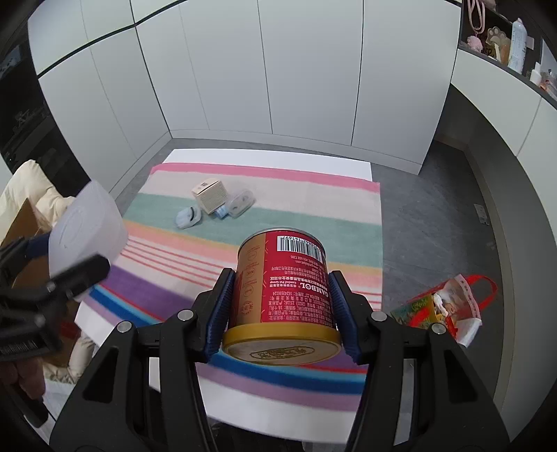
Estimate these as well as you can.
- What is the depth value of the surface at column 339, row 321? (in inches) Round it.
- Estimated at 3 in.
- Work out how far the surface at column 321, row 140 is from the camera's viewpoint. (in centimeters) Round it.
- The surface at column 321, row 140 sits about 115 cm away.
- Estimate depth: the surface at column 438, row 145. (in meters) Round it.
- 1.24 m.
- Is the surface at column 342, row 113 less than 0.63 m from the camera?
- No
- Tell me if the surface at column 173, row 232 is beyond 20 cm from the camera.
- Yes
